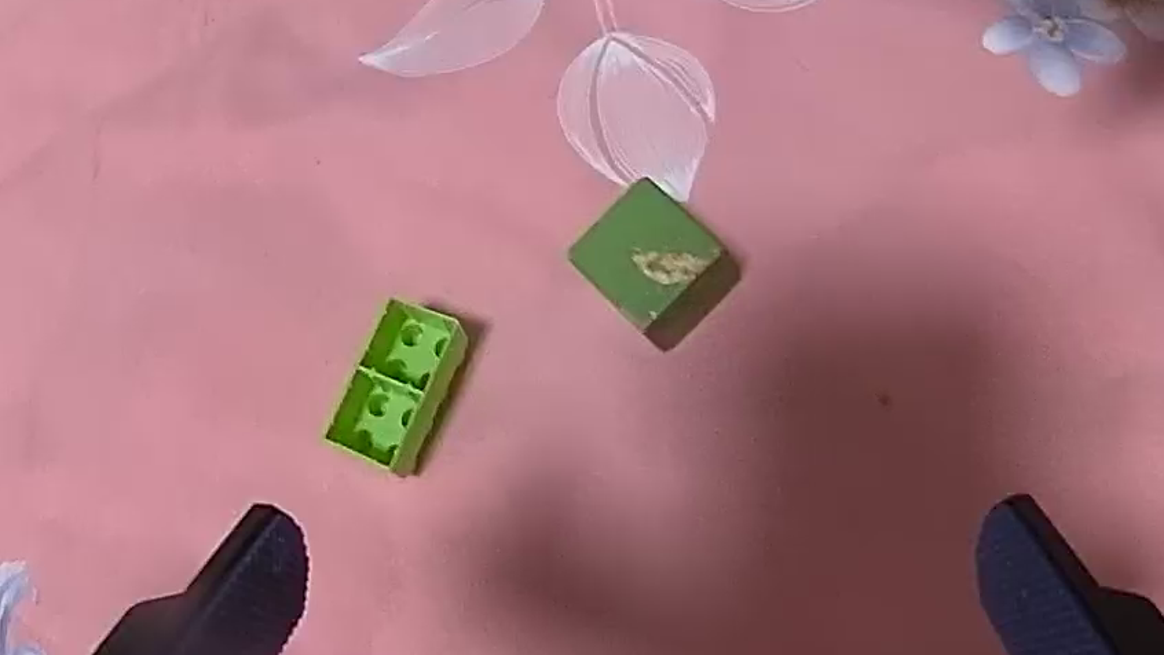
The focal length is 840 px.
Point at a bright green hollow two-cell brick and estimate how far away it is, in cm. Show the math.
Position in the image: (395, 384)
Edges: (366, 459), (437, 310)
Span in pixels = sqrt((437 - 366)**2 + (459 - 310)**2) = 165 px
Actual span ~ 4.4 cm
Depth = focal length * actual span / span in pixels = 840 * 4.4 / 165 = 22.4 cm
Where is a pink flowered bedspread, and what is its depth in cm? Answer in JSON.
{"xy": [90, 136], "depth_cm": 27.0}
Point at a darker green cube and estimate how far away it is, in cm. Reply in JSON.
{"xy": [654, 263], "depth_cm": 20.4}
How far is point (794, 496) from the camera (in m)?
0.197
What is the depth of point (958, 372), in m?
0.200
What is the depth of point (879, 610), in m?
0.179
